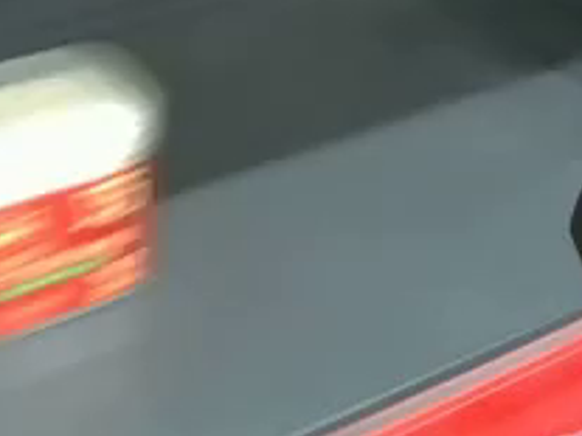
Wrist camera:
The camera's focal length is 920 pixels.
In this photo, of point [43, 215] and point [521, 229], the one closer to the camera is point [43, 215].
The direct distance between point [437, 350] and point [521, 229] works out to 8.3 centimeters.
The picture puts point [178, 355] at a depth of 36.7 centimeters.
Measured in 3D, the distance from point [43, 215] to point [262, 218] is 11.7 centimeters.
